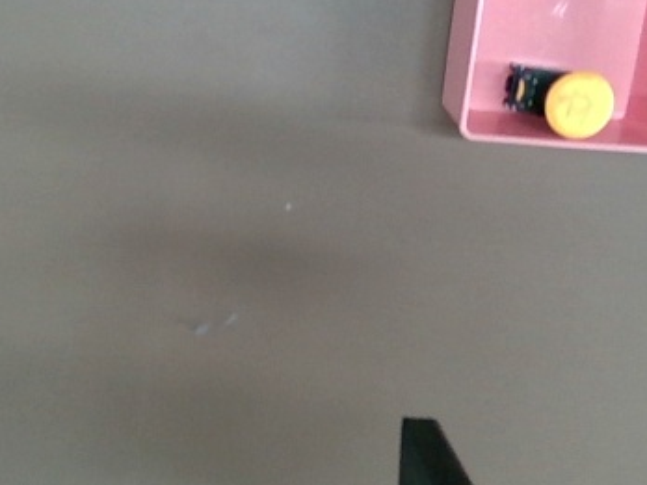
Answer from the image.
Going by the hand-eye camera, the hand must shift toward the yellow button up.
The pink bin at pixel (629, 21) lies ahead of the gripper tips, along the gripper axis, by 324 mm.
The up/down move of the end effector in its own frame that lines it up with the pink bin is 124 mm up.
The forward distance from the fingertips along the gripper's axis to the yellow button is 251 mm.
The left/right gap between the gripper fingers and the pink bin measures 270 mm right.
